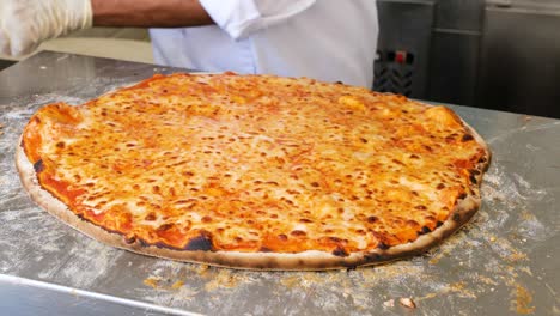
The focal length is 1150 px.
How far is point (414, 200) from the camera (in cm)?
107.2
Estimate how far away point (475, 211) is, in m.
1.073
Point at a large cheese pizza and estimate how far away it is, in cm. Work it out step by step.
Pixel: (254, 170)
Endpoints: (17, 163), (480, 181)
Size in pixels = √((480 - 17)² + (181 - 163)²) = 463 px
True size ≈ 45.0 cm
Distance from the camera = focal length × true size / size in pixels = 1150 × 45.0 / 463 = 111.8 cm
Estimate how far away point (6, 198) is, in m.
1.102
